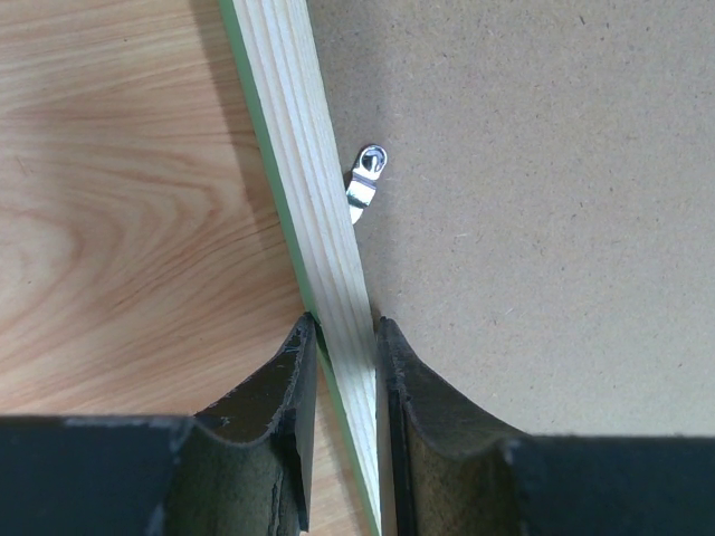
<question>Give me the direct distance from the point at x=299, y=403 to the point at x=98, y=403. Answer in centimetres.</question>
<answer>8.8 centimeters</answer>
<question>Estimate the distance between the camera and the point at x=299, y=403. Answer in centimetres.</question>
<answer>8.4 centimeters</answer>
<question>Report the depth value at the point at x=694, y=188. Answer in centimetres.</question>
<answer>18.5 centimeters</answer>
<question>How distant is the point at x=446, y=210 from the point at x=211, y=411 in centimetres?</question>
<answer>9.7 centimeters</answer>
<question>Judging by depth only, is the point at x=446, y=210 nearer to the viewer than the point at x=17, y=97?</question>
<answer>No</answer>
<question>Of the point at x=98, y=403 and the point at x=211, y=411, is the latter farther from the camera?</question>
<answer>No</answer>
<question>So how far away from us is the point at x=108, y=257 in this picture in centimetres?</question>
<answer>12.5 centimeters</answer>
